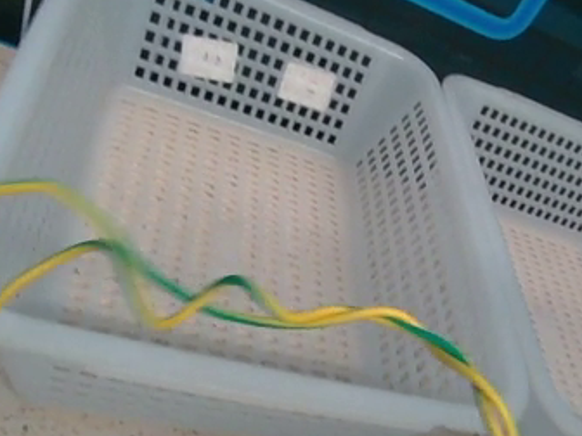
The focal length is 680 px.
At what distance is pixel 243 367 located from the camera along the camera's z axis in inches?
10.35

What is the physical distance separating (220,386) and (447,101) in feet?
1.11

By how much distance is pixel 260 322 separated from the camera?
1.321ft

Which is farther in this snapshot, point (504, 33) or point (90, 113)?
point (504, 33)

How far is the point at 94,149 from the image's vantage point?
0.47 metres

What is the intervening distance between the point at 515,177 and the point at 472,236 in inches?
9.15

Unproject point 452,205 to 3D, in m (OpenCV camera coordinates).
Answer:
(0.103, -0.008, 0.424)

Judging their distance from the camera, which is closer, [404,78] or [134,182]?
[134,182]

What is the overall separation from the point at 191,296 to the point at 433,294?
0.14m

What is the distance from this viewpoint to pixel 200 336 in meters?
0.39

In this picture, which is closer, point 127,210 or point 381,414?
point 381,414

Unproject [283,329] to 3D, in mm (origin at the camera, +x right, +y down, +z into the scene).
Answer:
(-4, 68, 412)

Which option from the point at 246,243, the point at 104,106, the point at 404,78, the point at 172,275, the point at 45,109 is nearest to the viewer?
the point at 45,109

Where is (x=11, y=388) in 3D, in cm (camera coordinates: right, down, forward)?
(-13.3, 8.3, 33.9)

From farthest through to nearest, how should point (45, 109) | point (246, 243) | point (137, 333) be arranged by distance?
point (246, 243) > point (137, 333) > point (45, 109)

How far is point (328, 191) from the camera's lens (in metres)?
0.54

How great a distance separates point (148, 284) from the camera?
40.6 cm

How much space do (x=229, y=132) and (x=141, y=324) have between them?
206 millimetres

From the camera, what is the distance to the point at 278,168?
21.10 inches

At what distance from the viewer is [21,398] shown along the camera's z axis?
33.6cm

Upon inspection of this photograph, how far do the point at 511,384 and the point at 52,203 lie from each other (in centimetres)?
25.9

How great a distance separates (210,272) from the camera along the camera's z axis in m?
0.43

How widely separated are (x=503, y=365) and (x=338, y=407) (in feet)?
0.34
